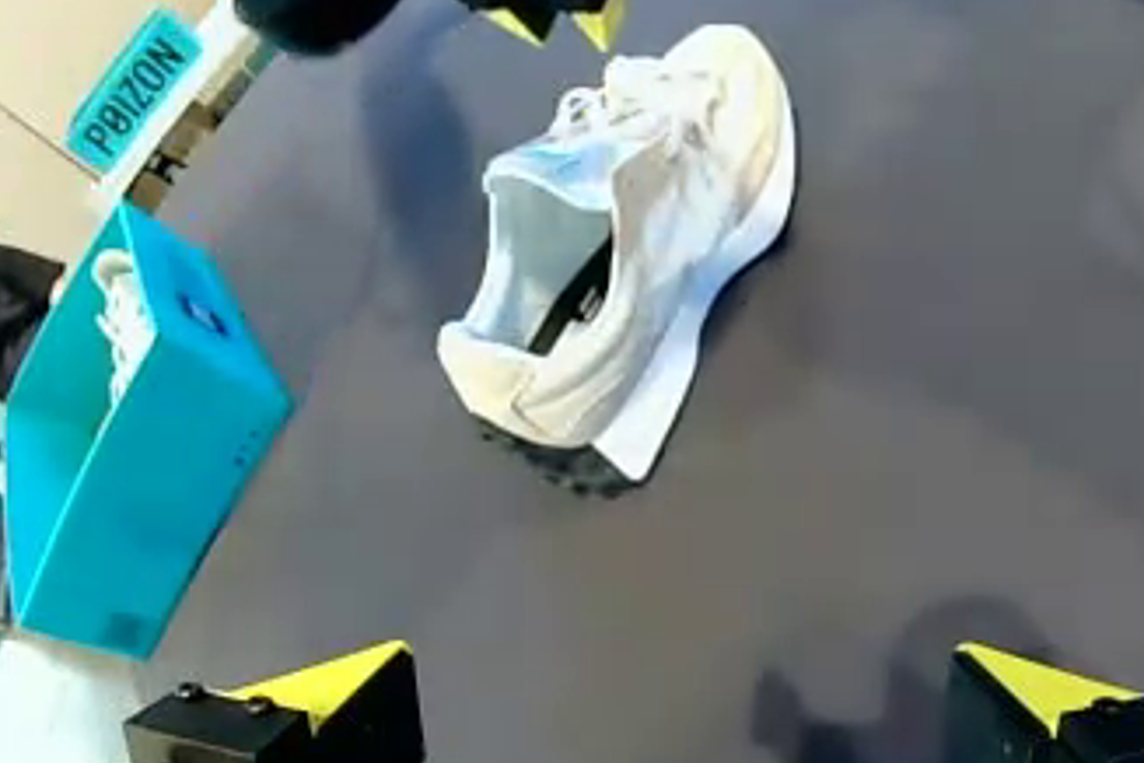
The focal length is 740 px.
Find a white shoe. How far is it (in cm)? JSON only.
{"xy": [648, 194], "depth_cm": 33.4}
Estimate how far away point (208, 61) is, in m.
1.399
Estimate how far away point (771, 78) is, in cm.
40.7
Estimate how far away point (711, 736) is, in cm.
31.6
